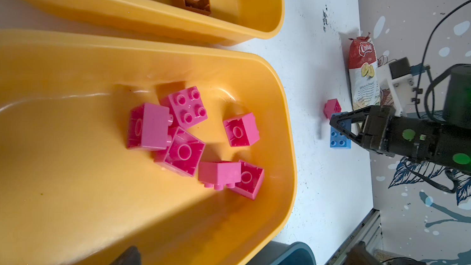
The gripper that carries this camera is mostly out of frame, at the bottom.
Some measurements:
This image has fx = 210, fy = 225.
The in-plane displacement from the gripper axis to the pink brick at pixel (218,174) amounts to 0.023m to the left and 0.034m down.
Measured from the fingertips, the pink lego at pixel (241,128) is 0.154m away.
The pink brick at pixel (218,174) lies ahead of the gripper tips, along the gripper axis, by 0.100m.
